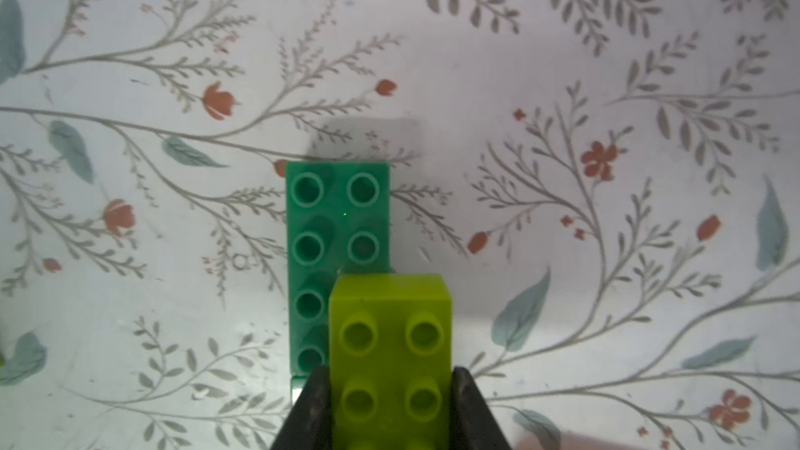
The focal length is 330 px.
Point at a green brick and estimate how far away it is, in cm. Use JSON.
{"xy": [390, 311], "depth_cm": 8.1}
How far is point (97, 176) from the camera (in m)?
0.119
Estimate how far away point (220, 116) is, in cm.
11.8
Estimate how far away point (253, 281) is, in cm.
12.3
